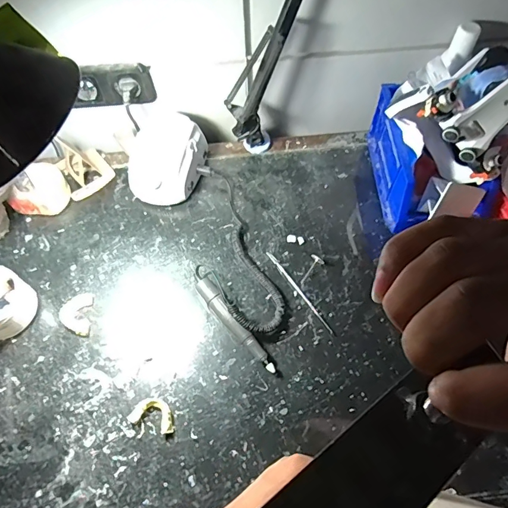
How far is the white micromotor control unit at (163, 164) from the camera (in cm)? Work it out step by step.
Endpoints: (170, 113), (170, 206)
Physical size ≈ 15.9 cm
Size in pixels = 206 − 113 = 93 px
Focal length ≈ 410 px
Distance = focal length × physical size ÷ size in pixels = 410 × 15.9 ÷ 93 = 70.1 cm
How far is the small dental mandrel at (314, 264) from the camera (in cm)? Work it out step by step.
Endpoints: (300, 282), (324, 260)
Physical size ≈ 5.1 cm
Size in pixels = √((324 − 300)² + (282 − 260)²) = 33 px
Distance = focal length × physical size ÷ size in pixels = 410 × 5.1 ÷ 33 = 63.4 cm
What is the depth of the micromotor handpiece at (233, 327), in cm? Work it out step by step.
Endpoints: (198, 278), (270, 372)
Physical size ≈ 17.1 cm
Size in pixels = √((270 − 198)² + (372 − 278)²) = 118 px
Distance = focal length × physical size ÷ size in pixels = 410 × 17.1 ÷ 118 = 59.4 cm
